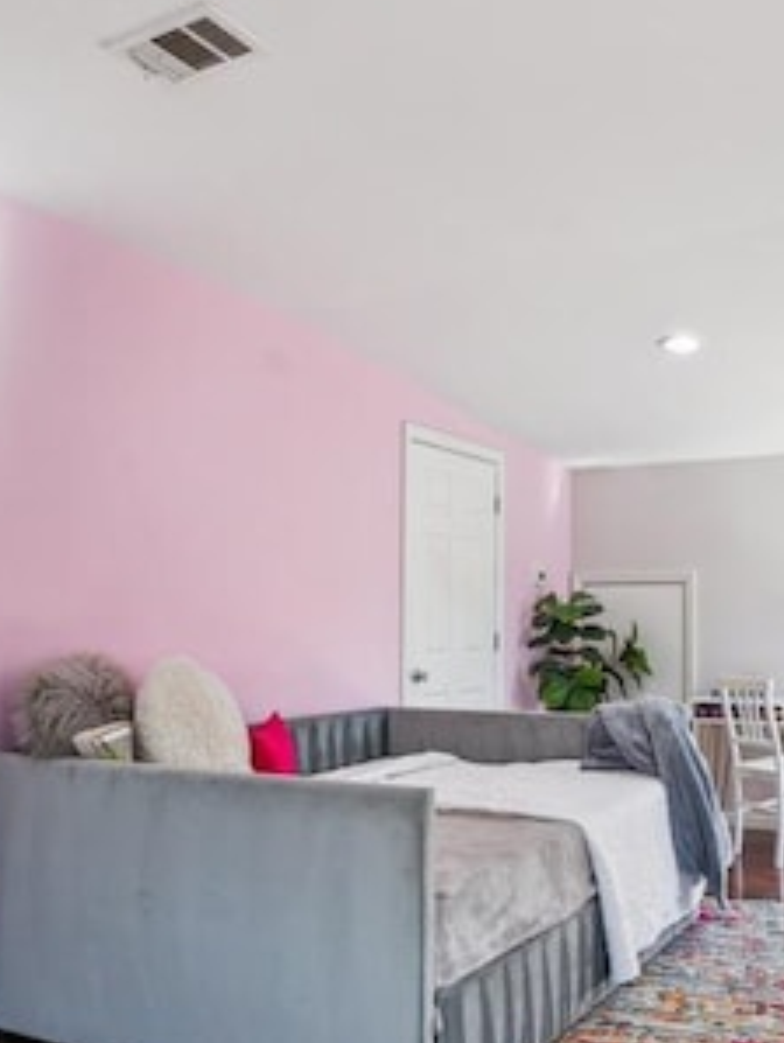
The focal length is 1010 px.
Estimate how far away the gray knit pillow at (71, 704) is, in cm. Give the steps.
Endpoints: (7, 708), (133, 708)
Actual size ≈ 34.1 cm
Size in pixels = 133 - 7 = 126 px
Distance = focal length × actual size / size in pixels = 1010 × 34.1 / 126 = 273.3 cm
